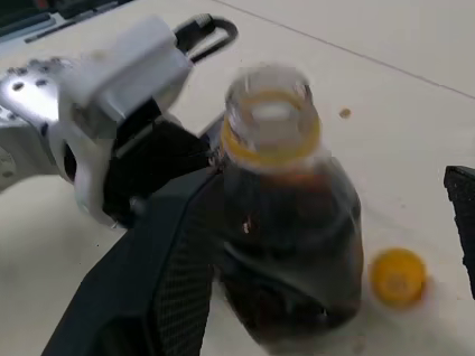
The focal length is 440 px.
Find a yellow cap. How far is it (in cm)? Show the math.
Position in the image: (397, 277)
Endpoints: (398, 247), (398, 309)
Apparent span = 309 - 247 = 62 px
Real span ≈ 3.5 cm
Distance = focal length · real span / apparent span = 440 · 3.5 / 62 = 24.8 cm
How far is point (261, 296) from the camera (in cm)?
18.5
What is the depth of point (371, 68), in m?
0.438
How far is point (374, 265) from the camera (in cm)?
25.8
